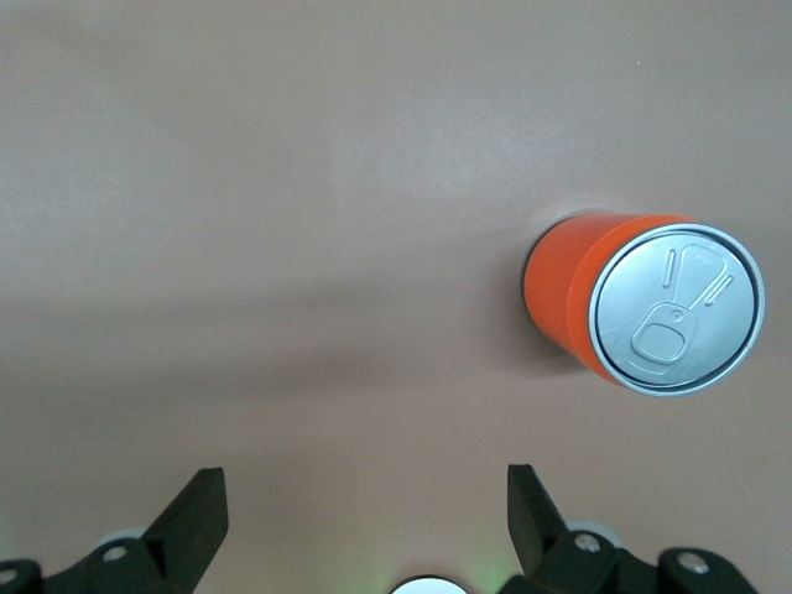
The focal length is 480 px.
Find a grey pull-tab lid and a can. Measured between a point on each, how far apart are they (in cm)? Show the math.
Grey pull-tab lid: pixel (677, 300), depth ≈ 43.7 cm
Can: pixel (652, 297), depth ≈ 43.7 cm
Difference across the image ≈ 2.3 cm
Depth difference = 43.7 − 43.7 = 0.0 cm
Straight-line distance = √(difference across the image² + depth difference²) = √(2.3² + 0.0²) = 2.3 cm
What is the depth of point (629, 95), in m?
0.597
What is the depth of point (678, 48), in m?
0.587
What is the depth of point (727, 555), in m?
0.716
